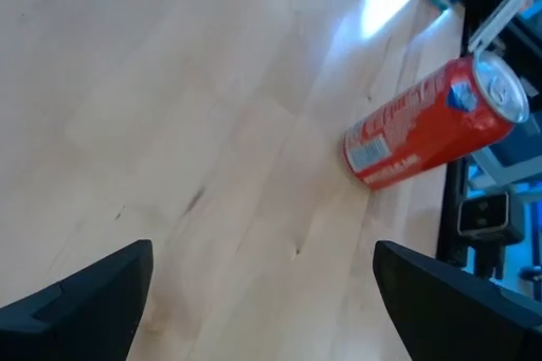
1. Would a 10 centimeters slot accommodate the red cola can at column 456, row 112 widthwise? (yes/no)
yes
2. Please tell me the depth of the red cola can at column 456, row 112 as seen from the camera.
0.221 meters
